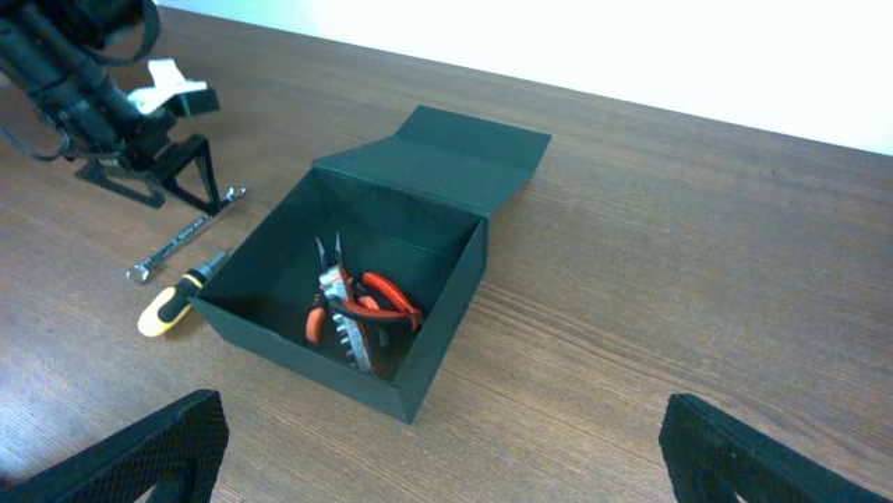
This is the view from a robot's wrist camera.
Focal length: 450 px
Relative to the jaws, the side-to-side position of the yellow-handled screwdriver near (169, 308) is 10.6in left.
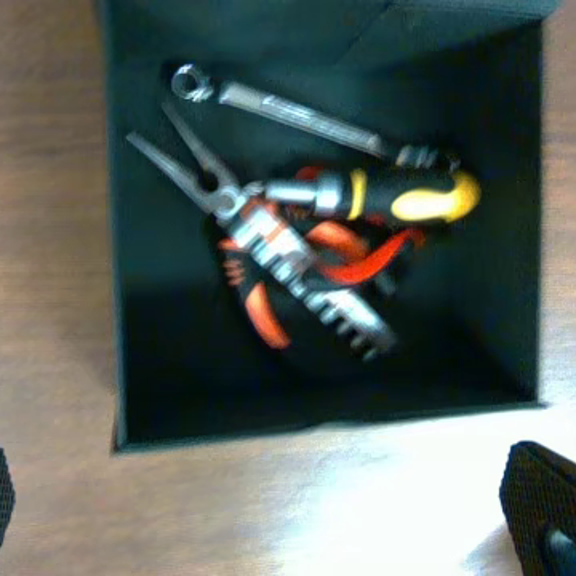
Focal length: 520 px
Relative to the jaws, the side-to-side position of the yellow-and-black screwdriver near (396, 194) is 2.7in right.
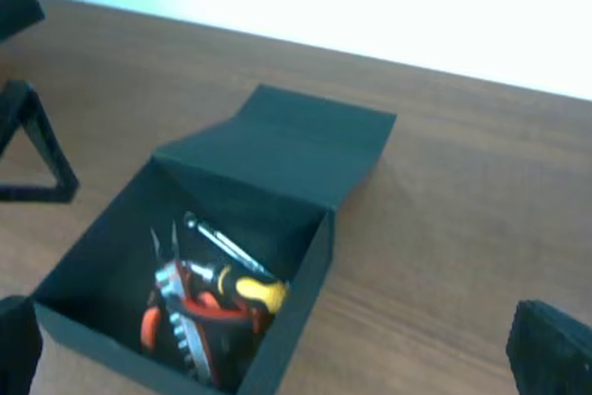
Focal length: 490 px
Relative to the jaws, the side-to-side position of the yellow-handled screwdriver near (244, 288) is 1.0in left.
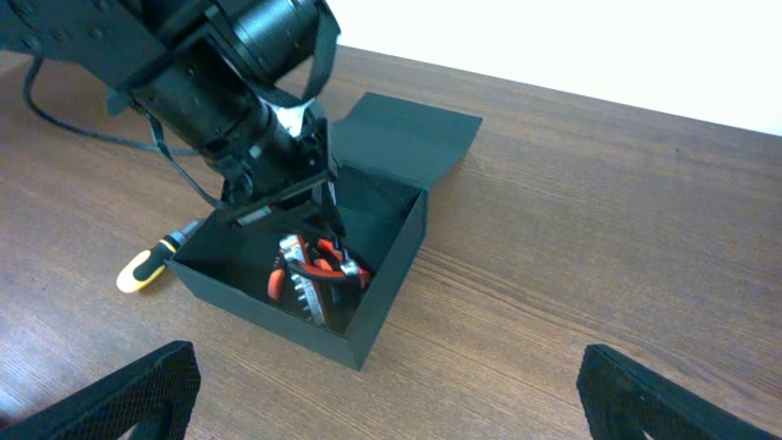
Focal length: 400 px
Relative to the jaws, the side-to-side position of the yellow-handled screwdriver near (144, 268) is 10.7in left.
